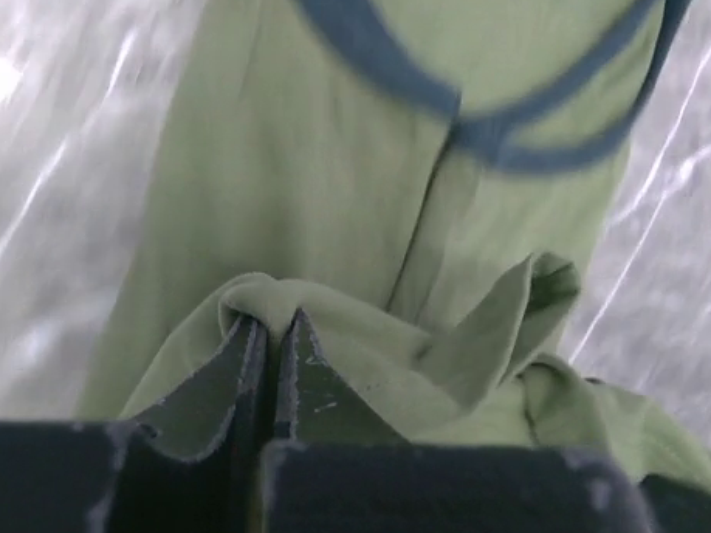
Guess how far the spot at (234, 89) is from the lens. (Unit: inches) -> The spot at (234, 89) lies at roughly 9.4 inches from the camera.
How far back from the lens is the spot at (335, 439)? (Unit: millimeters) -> Along the camera's viewing axis, the spot at (335, 439) is 75 millimeters out.
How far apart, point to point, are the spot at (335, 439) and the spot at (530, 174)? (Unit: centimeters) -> The straight-line distance between the spot at (335, 439) and the spot at (530, 174) is 27.6 centimeters.
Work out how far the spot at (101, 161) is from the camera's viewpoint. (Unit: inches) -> Seen from the camera, the spot at (101, 161) lies at a depth of 8.6 inches.
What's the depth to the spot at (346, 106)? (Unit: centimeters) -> The estimated depth of the spot at (346, 106) from the camera is 26.2 centimeters.
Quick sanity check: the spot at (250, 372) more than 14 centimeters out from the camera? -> no
